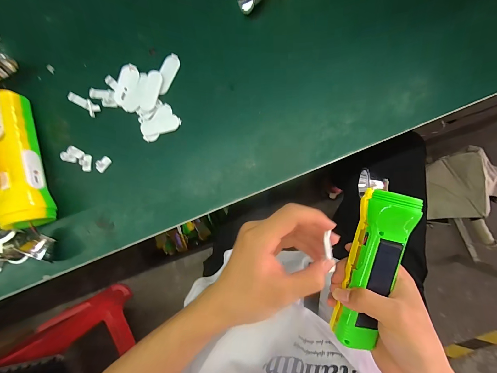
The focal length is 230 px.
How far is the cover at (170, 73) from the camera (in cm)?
28.4
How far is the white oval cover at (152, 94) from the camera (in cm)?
28.4
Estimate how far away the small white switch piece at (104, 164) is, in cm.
28.9
